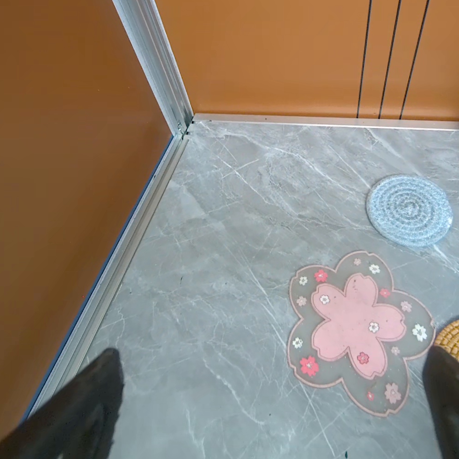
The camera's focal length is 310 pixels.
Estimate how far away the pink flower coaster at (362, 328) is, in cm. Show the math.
True size ≈ 14.0 cm
Edge pixels: (327, 386), (384, 263)
Apparent size = sqrt((384 - 327)^2 + (386 - 263)^2) = 136 px
Depth = focal length * true size / apparent size = 310 * 14.0 / 136 = 31.9 cm
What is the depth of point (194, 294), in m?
0.375
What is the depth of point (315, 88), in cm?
53.6
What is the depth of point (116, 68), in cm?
45.9
